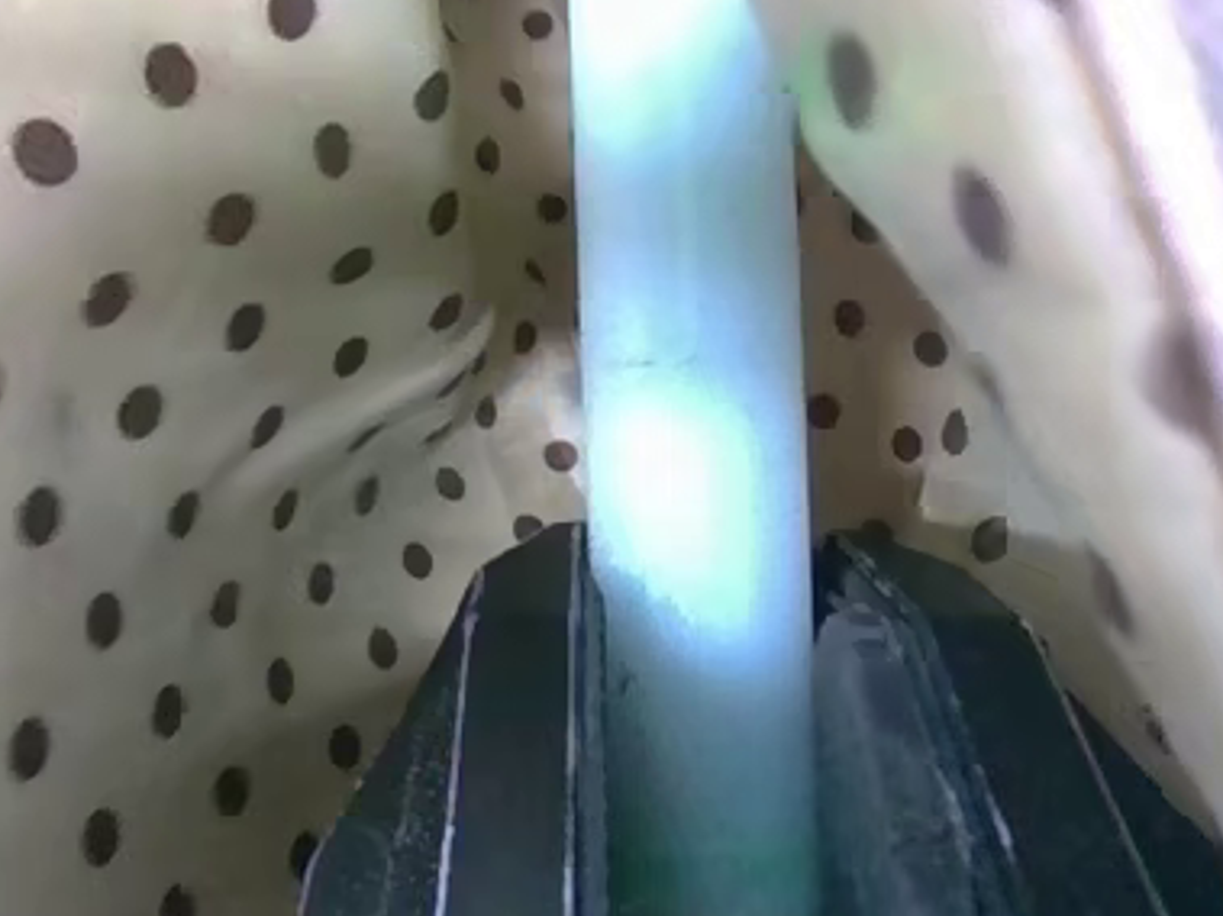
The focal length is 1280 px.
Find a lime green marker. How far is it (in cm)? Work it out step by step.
Pixel: (682, 262)
Opposite edges: (590, 498), (806, 489)
Size in the image = √((806 - 590)² + (498 - 489)²) = 216 px
Actual size ≈ 1.4 cm
Distance from the camera = focal length · actual size / size in the image = 1280 · 1.4 / 216 = 8.3 cm
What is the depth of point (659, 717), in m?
0.083
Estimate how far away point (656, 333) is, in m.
0.083
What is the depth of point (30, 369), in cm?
7.1
